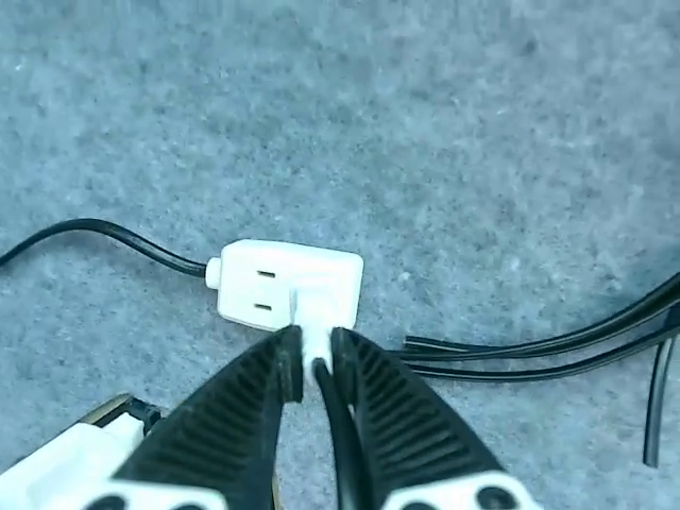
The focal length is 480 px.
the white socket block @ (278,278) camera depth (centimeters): 16.6
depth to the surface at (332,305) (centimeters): 14.5
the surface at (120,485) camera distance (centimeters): 7.5
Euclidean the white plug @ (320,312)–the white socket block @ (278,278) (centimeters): 3.1
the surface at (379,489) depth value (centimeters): 7.7
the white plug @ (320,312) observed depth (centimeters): 14.0
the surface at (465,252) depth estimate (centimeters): 17.0
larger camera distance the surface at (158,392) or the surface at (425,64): surface at (158,392)
